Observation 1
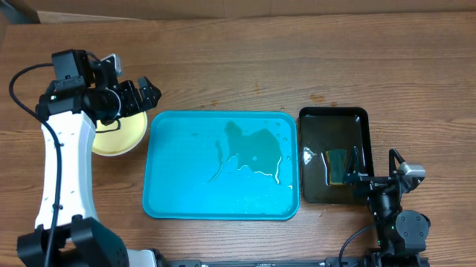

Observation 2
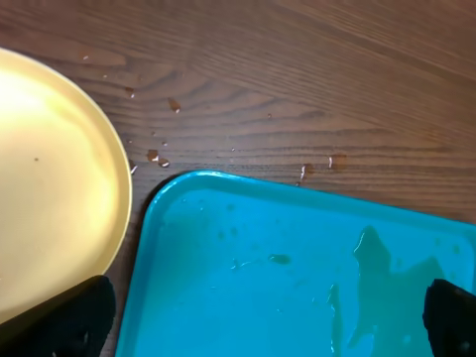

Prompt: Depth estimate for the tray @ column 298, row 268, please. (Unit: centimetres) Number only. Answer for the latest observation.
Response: 30.3

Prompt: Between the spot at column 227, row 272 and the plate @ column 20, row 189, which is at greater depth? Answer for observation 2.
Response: spot at column 227, row 272

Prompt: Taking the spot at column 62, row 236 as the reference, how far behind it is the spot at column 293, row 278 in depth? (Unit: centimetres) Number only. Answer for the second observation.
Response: 5.9

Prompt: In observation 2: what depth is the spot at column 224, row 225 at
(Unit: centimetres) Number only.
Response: 28.3

